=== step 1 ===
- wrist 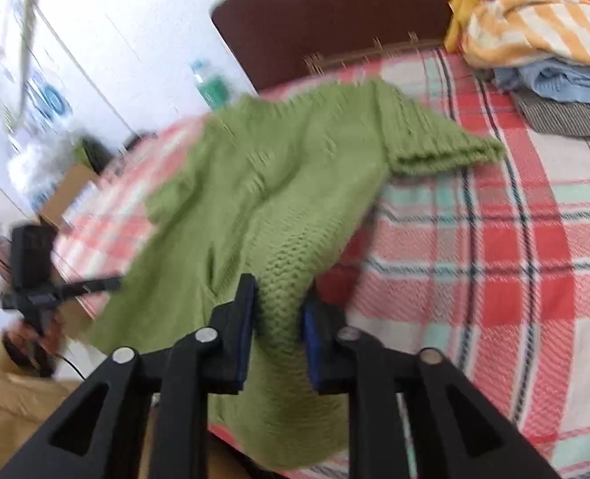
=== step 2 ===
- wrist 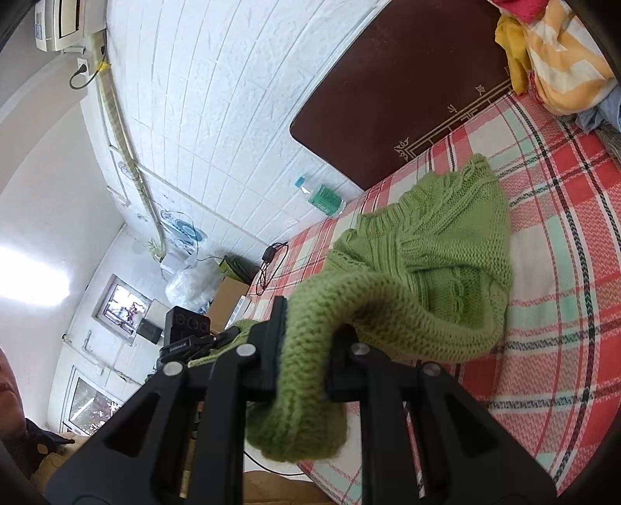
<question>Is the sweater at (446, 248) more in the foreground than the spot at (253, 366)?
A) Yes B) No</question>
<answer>B</answer>
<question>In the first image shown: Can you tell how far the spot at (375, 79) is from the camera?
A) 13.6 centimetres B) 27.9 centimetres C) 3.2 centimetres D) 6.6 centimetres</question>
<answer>B</answer>
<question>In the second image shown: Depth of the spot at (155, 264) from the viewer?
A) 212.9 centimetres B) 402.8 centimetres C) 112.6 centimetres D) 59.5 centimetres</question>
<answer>A</answer>
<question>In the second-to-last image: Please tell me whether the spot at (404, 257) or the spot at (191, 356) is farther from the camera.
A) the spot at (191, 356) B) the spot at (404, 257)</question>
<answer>B</answer>
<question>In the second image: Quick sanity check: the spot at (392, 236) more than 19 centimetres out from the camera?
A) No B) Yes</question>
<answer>B</answer>
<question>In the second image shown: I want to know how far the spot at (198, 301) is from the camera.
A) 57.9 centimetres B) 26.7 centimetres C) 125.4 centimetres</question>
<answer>C</answer>
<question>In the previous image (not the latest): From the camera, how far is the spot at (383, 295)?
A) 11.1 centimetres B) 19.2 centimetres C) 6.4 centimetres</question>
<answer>B</answer>
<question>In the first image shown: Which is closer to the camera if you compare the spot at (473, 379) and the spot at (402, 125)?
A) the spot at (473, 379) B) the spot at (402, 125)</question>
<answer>A</answer>
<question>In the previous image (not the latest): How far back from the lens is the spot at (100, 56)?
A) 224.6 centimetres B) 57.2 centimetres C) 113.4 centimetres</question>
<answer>B</answer>
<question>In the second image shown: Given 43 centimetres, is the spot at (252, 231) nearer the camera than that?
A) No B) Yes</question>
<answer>A</answer>
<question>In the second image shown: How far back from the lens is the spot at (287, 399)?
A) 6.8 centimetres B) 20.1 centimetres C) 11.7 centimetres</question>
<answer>A</answer>
